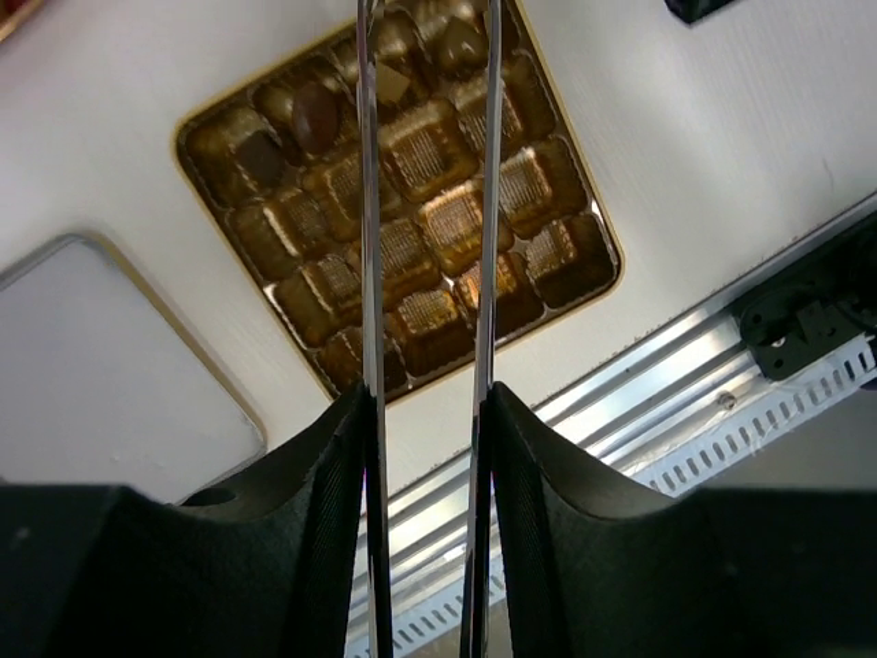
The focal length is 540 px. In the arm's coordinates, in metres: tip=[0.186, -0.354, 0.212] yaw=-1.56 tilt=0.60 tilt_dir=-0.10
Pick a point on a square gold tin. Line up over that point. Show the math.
Square gold tin: at (548, 185)
Going straight down, the gripper lands at: (407, 278)
Offset right in the picture ~ 0.083 m
Offset up in the picture ~ 0.054 m
Picture right, in the arm's axes = (cos(yaw), sin(yaw)) = (cos(-1.56), sin(-1.56)) = (0.011, -1.000)
Picture up, in the arm's axes = (-sin(yaw), cos(yaw)) = (1.000, 0.011)
Move = offset right * picture right + offset up * picture up = 0.083 * (0.011, -1.000) + 0.054 * (1.000, 0.011) = (0.055, -0.082) m
Target = tip + move = (0.186, -0.354) + (0.055, -0.082) = (0.241, -0.436) m
Distance to move = sqrt(0.055**2 + (-0.082)**2) = 0.099 m
Lined up already (within 0.02 m)? 0.099 >= 0.02, so no
